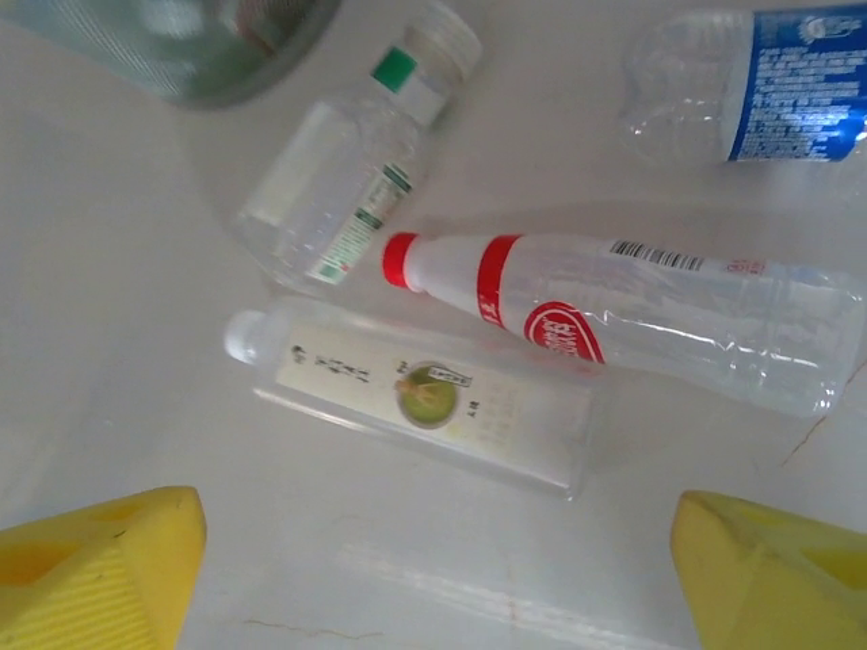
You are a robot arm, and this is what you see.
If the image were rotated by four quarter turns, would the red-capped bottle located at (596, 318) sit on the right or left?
right

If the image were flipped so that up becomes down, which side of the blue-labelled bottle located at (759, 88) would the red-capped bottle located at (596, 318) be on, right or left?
left

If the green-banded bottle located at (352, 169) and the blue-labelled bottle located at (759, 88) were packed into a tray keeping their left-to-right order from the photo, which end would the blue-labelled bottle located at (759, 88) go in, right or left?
right

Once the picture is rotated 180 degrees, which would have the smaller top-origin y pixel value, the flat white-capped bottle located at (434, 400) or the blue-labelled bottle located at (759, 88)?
the flat white-capped bottle

